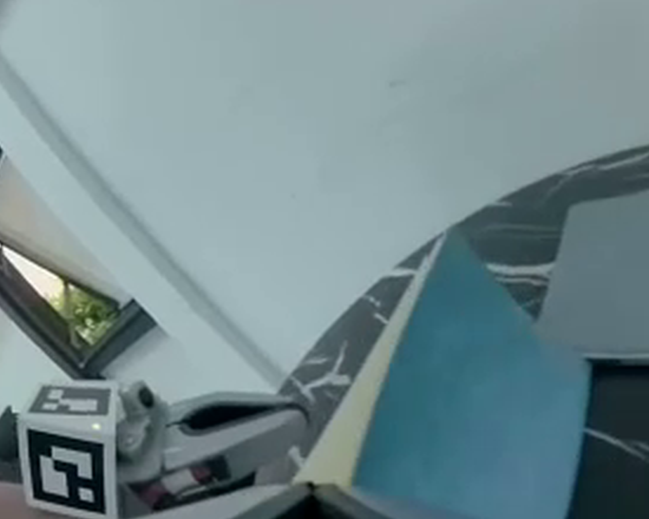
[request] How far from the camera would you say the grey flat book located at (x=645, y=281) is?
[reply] ~23.0 cm
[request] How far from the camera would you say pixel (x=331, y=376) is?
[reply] ~44.5 cm
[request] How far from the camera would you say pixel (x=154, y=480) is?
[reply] ~18.1 cm
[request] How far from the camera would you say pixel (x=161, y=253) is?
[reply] ~68.5 cm
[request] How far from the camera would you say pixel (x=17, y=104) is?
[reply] ~54.5 cm
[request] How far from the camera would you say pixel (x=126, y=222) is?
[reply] ~64.9 cm
